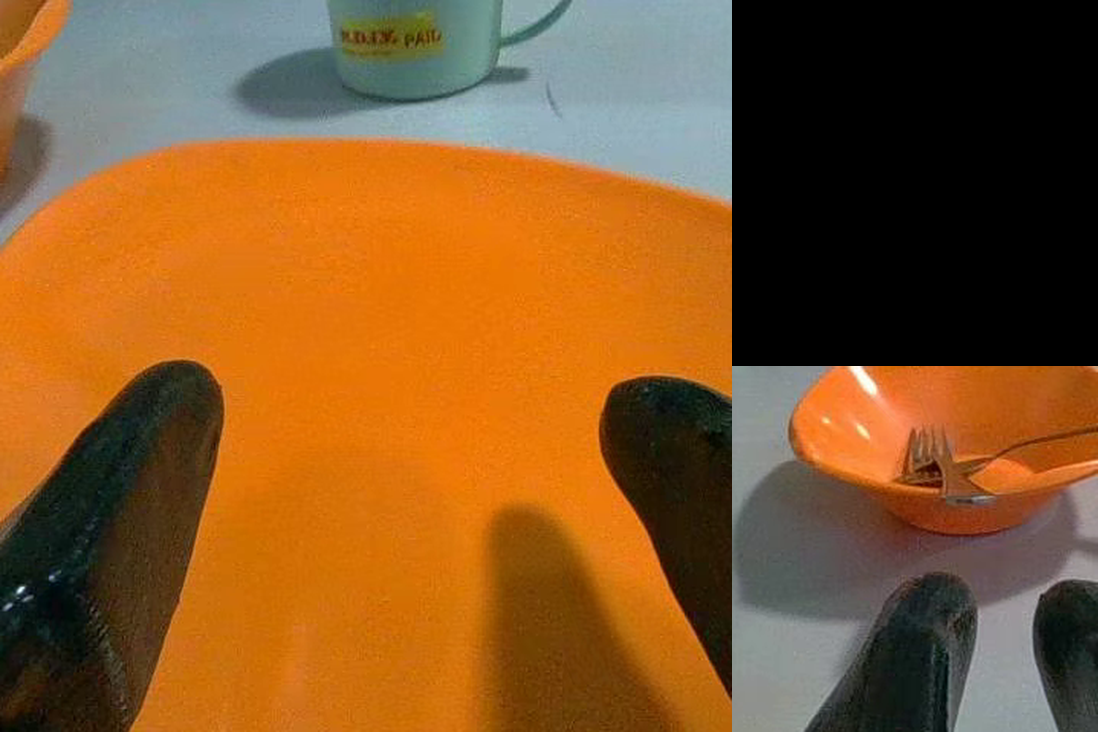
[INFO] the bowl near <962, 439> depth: 40.2 cm
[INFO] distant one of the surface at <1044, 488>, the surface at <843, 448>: the surface at <843, 448>
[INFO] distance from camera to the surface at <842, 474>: 27.6 cm
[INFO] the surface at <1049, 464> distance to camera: 37.3 cm
